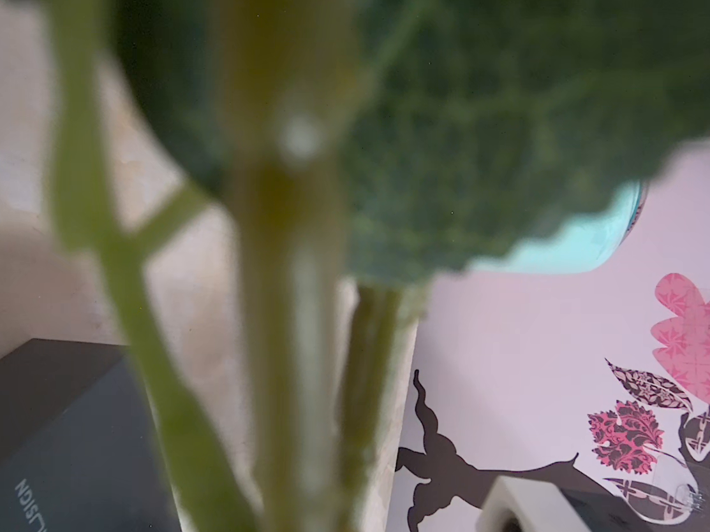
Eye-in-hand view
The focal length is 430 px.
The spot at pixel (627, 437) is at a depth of 24 inches.
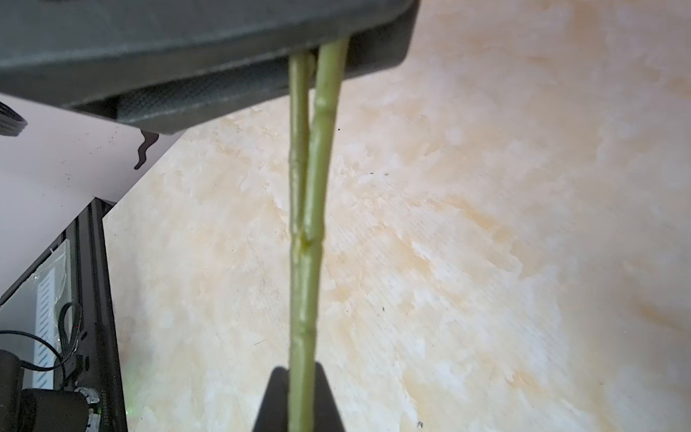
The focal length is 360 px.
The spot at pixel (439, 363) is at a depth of 10 inches.
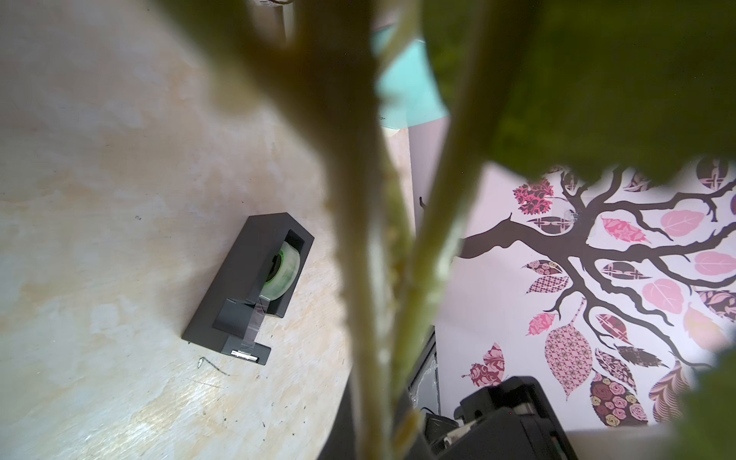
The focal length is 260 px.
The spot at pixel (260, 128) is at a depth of 11 inches.
